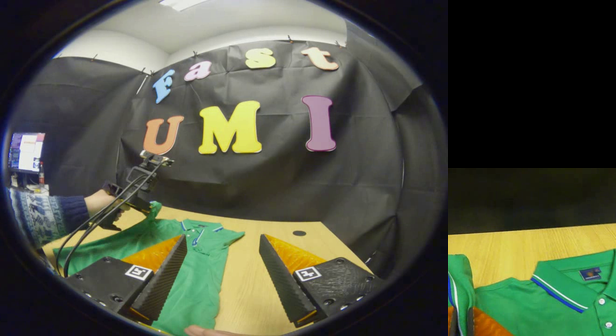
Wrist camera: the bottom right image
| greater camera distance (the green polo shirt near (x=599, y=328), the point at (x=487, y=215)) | the point at (x=487, y=215) |
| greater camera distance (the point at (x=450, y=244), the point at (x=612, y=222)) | the point at (x=612, y=222) |
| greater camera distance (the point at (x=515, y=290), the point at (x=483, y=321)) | the point at (x=515, y=290) |
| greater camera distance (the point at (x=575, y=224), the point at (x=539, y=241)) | the point at (x=575, y=224) |
